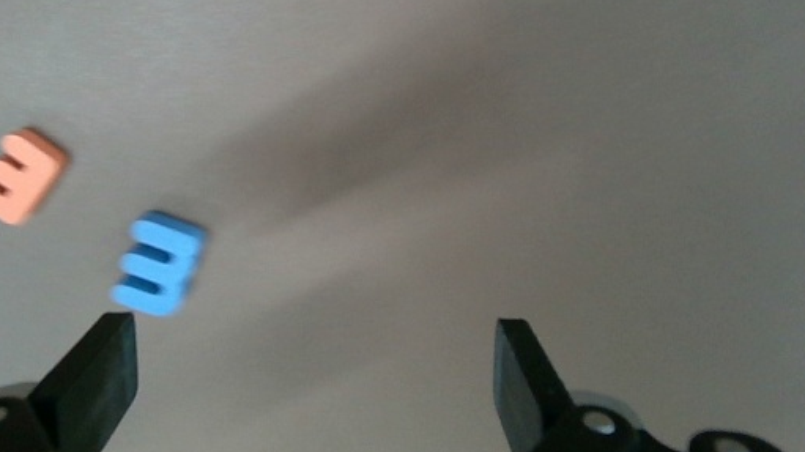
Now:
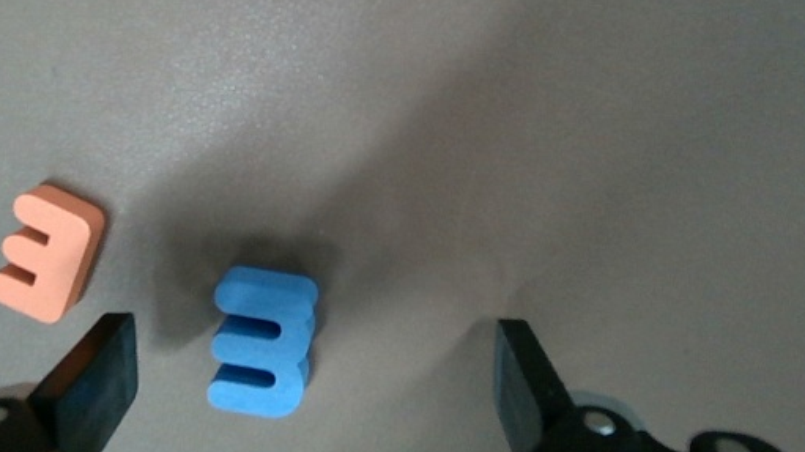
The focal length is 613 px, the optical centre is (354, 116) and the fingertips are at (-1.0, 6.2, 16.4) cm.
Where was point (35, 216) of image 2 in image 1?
[17, 150]
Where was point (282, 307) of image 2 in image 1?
[178, 244]
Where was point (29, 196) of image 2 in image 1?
[14, 135]
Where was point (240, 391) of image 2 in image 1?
[135, 294]
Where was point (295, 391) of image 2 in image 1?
[174, 300]
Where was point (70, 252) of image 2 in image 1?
[38, 178]
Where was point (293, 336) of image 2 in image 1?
[181, 264]
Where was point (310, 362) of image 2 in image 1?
[189, 283]
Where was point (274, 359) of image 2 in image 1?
[164, 277]
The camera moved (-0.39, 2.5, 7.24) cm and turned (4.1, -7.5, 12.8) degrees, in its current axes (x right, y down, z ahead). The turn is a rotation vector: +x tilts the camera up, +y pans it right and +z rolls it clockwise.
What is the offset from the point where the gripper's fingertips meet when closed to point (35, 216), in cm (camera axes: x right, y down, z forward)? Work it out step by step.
Same point in image 1: (17, 150)
Lens distortion: small
With the camera's turn undone = (17, 150) rotated by (-4.1, 7.5, -12.8) degrees = (131, 252)
Parallax in x = 131 - 35 = 96 px
Pixels from centre = 131 - 354 = -223 px
Depth = (focal length * move right - pixels from centre * move ahead) / parallax = (613 * (-0.39) - (-223) * 7.24) / 96 = (-239.07 - (-1614.52)) / 96 = 1375.45 / 96 = 14.3 cm
Right of the camera = (x - centre x) * depth / focal length = (35 - 354) * 14.3 / 613 = -7.4 cm
Down from the camera = (y - centre y) * depth / focal length = (216 - 116) * 14.3 / 613 = 2.3 cm
From the fingertips = (right, down, depth) - fingertips = (-7.4, 2.3, 14.3) - (-1.0, 6.2, 16.4) = (-6.4, -3.9, -2.1) cm
Would closing now pinch that exact spot? no
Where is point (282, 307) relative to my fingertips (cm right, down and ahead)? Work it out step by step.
Same point in image 1: (178, 244)
Lens distortion: small, but the point shifts too little to triangulate reliably
Estimated depth ≈ 14.6 cm
Right of the camera = (x - centre x) * depth / focal length = (282 - 354) * 14.6 / 613 = -1.7 cm
Down from the camera = (y - centre y) * depth / focal length = (307 - 116) * 14.6 / 613 = 4.5 cm
From the fingertips = (right, down, depth) - fingertips = (-1.7, 4.5, 14.6) - (-1.0, 6.2, 16.4) = (-0.7, -1.7, -1.8) cm
Would closing now pinch that exact spot? no
